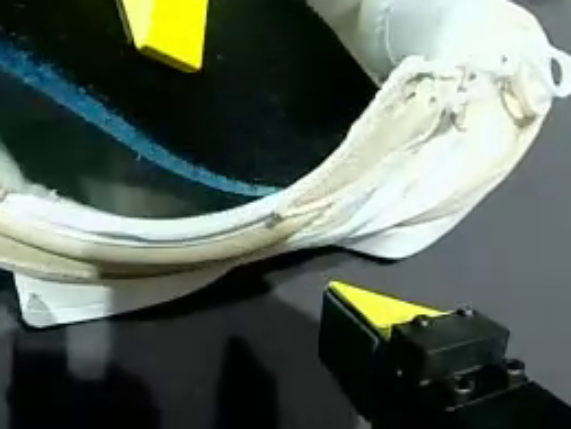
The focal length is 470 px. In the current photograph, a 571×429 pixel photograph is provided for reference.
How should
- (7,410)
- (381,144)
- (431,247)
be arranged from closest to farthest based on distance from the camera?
(381,144), (7,410), (431,247)

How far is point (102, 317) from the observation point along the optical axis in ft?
0.561

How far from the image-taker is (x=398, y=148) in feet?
0.424

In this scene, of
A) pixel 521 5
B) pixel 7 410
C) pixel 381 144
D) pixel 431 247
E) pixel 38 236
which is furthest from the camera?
pixel 521 5

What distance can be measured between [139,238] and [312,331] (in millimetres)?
110

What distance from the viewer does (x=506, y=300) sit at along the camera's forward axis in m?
0.223

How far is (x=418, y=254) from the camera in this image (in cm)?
21.7

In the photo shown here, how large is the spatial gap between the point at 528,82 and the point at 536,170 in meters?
0.100

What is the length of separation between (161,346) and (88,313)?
0.103ft

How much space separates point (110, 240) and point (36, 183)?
0.071 feet

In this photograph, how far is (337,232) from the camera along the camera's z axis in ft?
0.478

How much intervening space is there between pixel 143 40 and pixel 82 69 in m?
0.016

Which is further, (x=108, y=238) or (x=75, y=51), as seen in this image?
(x=108, y=238)

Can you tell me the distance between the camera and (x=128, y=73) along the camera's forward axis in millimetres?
75

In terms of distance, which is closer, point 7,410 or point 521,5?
point 7,410

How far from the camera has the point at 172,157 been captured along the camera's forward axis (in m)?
0.084

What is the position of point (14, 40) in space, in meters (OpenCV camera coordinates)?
(-0.037, -0.023, 0.052)

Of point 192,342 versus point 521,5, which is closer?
point 192,342

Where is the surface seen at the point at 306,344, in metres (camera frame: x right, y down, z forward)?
(0.010, 0.055, 0.191)

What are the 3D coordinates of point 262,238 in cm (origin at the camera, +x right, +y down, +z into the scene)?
(-0.6, 0.6, 12.2)

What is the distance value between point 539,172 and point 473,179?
0.378 ft

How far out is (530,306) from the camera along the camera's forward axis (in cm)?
22.6

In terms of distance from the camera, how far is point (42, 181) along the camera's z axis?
0.311 ft
